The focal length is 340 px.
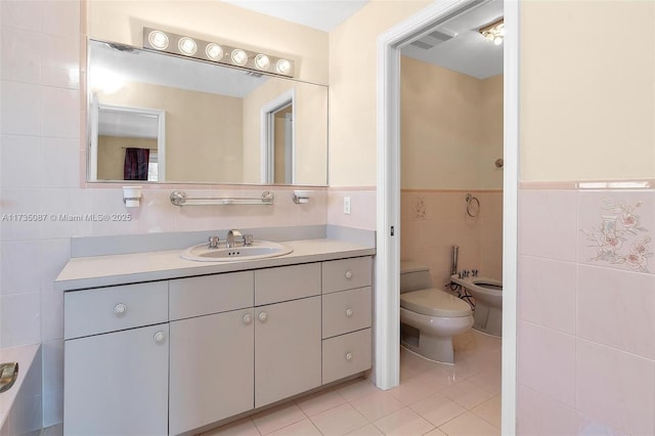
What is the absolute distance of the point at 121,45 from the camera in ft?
5.88

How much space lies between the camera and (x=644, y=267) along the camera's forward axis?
98cm

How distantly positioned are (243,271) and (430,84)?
7.62ft

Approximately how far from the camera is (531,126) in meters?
1.23

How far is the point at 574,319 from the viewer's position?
1138mm

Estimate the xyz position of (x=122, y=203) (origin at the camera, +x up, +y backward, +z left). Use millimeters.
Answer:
(79, -1807, 1092)

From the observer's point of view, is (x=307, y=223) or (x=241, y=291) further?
(x=307, y=223)

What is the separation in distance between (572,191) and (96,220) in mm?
2101

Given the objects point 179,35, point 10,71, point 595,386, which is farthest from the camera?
point 179,35

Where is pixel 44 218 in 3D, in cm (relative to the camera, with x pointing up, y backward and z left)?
(0, -164, 137)

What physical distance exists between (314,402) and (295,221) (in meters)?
1.11

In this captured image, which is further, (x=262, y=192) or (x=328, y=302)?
(x=262, y=192)

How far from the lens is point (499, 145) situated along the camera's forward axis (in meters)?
3.17

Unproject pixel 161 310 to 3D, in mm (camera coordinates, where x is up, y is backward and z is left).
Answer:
(-390, -1431, 701)

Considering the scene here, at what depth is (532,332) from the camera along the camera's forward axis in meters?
1.26

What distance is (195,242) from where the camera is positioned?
2.00 m

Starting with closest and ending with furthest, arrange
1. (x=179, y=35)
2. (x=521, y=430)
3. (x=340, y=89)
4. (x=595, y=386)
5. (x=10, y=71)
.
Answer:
(x=595, y=386) < (x=521, y=430) < (x=10, y=71) < (x=179, y=35) < (x=340, y=89)

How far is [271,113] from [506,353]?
6.16 ft

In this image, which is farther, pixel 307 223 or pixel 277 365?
pixel 307 223

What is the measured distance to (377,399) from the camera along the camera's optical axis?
6.28ft

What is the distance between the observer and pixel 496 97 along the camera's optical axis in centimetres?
319

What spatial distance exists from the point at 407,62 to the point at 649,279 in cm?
236

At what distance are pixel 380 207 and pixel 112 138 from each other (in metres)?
1.50
